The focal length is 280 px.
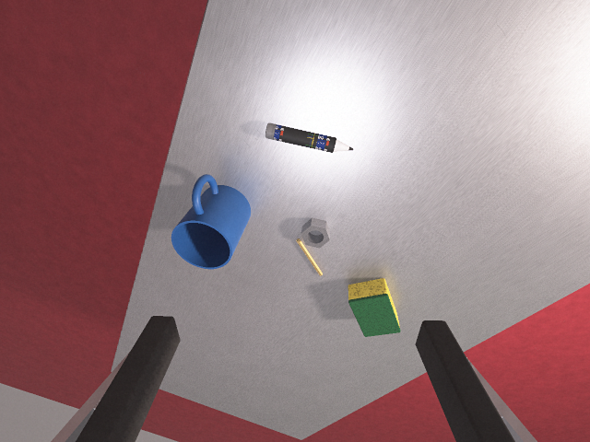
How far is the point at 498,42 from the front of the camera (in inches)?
10.95

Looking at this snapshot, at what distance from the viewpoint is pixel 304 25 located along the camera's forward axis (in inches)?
11.43

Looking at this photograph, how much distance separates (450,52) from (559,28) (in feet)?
0.310

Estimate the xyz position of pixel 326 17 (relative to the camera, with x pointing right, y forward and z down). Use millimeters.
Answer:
(32, 284, -207)

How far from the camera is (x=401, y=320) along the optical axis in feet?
1.744

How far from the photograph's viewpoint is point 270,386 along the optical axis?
74.7 cm

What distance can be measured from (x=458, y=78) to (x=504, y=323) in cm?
44.0

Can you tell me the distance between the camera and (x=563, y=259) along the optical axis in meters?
0.409

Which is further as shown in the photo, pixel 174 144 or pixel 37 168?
pixel 37 168

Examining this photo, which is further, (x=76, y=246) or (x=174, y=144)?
(x=76, y=246)

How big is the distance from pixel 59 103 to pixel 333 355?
1535 mm

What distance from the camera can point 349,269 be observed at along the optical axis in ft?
1.556

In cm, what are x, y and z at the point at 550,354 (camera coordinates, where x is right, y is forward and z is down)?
(162.8, 178.3, 85.4)

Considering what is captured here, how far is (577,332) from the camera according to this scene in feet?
5.388

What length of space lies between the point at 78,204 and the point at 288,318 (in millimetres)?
1590

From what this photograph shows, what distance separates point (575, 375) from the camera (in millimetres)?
1866
